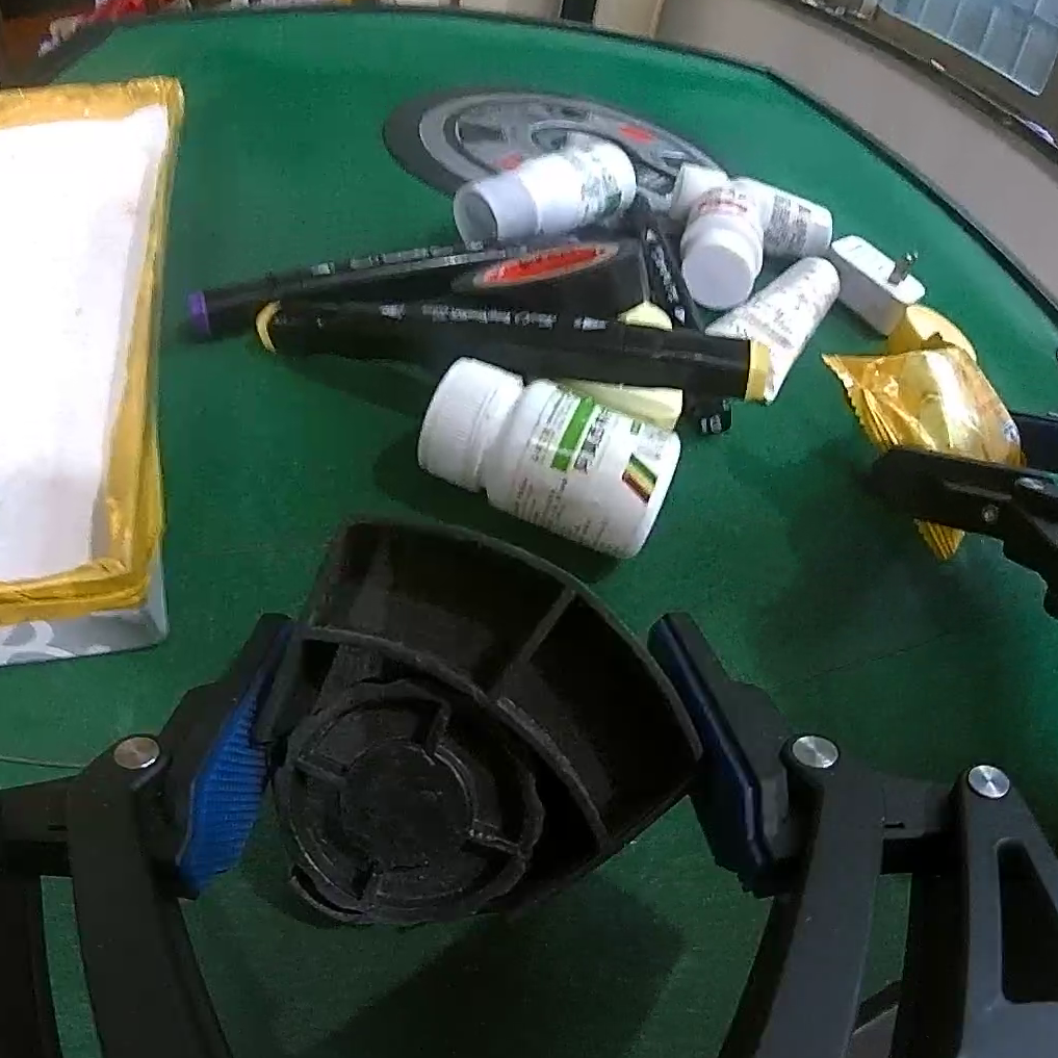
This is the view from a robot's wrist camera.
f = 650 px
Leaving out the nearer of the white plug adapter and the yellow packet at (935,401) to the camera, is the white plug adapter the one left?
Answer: Yes
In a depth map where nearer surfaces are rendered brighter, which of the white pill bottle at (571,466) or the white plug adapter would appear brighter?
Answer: The white pill bottle
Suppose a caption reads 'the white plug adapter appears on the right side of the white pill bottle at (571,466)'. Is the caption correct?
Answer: Yes
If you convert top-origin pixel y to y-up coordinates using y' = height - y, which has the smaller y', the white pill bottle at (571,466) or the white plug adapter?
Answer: The white pill bottle
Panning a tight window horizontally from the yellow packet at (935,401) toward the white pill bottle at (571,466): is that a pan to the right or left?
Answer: Left
